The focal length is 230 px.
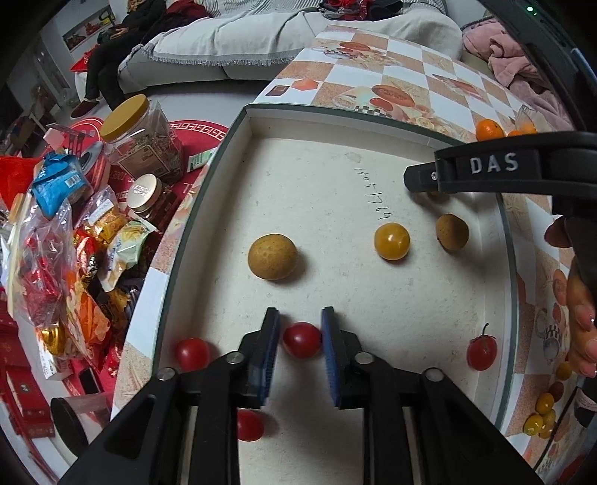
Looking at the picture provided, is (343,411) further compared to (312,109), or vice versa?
(312,109)

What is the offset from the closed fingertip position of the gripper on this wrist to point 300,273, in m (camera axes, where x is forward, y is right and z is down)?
(0.008, 0.000, -0.024)

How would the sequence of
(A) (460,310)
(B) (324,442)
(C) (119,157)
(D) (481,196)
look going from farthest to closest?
(C) (119,157) > (D) (481,196) > (A) (460,310) > (B) (324,442)

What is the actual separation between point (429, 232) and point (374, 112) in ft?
0.46

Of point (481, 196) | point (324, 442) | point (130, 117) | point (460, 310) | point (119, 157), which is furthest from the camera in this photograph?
point (119, 157)

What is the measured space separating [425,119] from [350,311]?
0.724 feet

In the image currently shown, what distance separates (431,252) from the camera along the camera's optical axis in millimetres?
141

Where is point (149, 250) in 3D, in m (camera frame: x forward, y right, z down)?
(0.305, -0.237, -0.006)

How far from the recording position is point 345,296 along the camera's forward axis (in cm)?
13.3

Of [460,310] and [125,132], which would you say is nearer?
[460,310]

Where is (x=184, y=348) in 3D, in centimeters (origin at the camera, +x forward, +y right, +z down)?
(10.7, -6.4, 5.1)

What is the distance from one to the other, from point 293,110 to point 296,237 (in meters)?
0.10

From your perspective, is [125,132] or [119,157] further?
[119,157]

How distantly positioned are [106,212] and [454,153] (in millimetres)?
464

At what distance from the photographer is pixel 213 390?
0.06 metres

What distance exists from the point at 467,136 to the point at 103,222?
1.793 feet

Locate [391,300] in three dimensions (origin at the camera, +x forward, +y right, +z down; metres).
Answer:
(0.131, 0.055, 0.028)

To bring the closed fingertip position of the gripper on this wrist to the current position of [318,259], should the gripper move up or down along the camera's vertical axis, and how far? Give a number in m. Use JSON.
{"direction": "up", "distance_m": 0.032}

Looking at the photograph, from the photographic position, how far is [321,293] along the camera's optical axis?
5.26 inches

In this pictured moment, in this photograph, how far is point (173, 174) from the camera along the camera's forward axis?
387 millimetres

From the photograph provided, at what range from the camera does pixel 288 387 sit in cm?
11.6

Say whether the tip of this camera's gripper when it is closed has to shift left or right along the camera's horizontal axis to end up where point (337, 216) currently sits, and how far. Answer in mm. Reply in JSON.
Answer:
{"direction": "right", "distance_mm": 25}

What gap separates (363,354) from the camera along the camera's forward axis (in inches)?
3.08

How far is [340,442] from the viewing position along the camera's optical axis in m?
0.10

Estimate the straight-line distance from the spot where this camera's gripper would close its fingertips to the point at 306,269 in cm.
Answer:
2.8

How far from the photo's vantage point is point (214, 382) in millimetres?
62
